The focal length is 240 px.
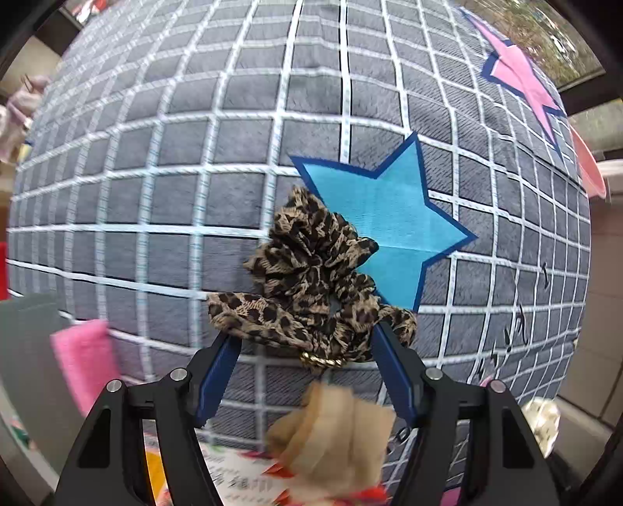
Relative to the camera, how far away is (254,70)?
0.326 ft

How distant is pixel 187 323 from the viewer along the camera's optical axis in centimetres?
10.9

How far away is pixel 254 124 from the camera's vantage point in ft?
0.34

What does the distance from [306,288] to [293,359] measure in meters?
0.04

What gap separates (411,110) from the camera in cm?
10.3

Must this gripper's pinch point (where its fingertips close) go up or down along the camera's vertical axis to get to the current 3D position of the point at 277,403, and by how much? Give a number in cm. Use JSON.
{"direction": "down", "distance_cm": 4.1}

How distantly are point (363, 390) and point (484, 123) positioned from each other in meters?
0.18

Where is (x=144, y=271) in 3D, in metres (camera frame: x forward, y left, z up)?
(0.107, 0.086, -0.004)

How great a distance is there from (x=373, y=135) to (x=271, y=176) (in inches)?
2.19

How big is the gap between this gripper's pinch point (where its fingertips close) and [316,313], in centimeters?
3.5

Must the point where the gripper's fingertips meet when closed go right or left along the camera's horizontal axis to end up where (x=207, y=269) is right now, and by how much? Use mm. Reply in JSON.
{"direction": "left", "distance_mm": 47}

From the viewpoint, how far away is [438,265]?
0.11 meters

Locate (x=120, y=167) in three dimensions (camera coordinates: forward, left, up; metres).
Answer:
(0.101, 0.109, 0.057)

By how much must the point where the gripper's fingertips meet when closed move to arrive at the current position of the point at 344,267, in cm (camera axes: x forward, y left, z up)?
(-2.9, -1.7, 3.3)

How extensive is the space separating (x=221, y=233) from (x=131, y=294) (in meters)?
0.07

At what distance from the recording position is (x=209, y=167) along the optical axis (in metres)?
0.10

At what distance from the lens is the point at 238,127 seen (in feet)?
0.34

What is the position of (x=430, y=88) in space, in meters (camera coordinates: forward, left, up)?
(0.101, -0.076, 0.107)

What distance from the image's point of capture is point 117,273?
0.11m

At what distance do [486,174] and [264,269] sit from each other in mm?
139

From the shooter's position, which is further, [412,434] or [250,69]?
[412,434]

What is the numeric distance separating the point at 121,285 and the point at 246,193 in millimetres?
90

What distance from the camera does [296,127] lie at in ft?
0.34
